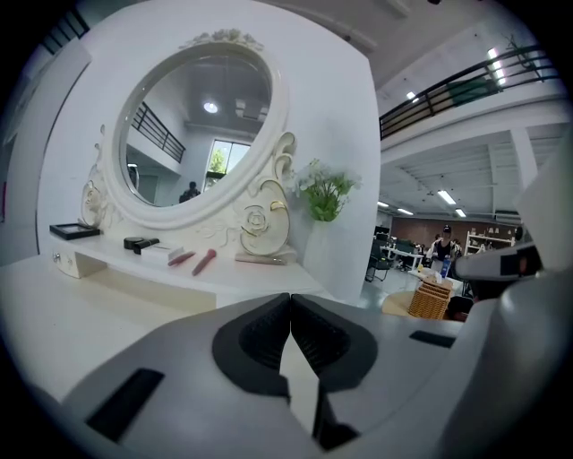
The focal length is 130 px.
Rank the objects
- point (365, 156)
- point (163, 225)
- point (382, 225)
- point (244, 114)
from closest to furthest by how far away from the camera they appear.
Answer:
point (163, 225)
point (244, 114)
point (365, 156)
point (382, 225)

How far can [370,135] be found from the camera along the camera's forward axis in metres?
0.422

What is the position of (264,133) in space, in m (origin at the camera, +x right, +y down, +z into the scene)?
(-0.056, -0.222, 0.274)

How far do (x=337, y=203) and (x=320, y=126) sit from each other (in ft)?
0.869

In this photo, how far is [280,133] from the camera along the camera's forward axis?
285mm

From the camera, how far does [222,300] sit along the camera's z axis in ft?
0.589

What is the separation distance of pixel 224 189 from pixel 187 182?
0.449 feet

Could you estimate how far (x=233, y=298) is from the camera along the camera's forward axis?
7.07 inches

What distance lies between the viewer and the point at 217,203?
269 mm

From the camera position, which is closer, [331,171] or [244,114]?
[331,171]

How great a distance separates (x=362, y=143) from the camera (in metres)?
0.413

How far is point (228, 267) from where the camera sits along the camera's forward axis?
0.823 ft

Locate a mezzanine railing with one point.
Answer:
[483, 82]

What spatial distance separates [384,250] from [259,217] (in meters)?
4.724

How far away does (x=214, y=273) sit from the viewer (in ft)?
0.694

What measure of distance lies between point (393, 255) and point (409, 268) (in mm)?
722

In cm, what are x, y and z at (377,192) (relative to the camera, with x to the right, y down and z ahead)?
(33.5, -13.7, 45.1)

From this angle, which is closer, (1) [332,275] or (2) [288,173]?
(2) [288,173]
